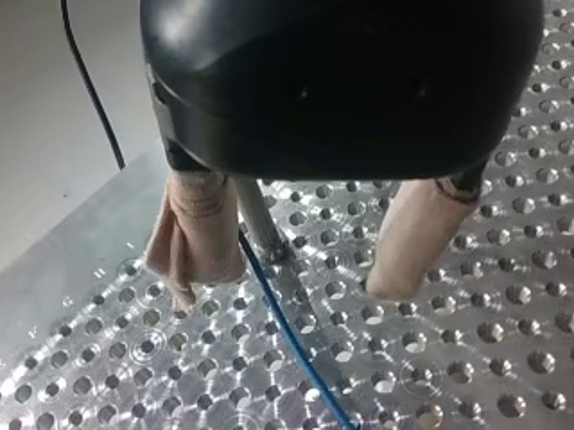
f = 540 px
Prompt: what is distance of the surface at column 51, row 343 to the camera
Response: 24.8 cm.

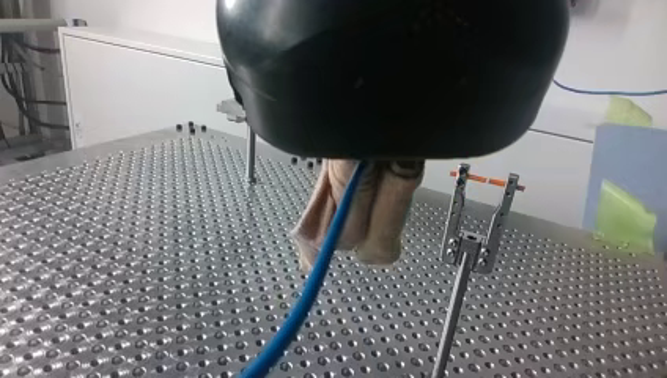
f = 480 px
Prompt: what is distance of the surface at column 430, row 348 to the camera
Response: 38.1 cm.

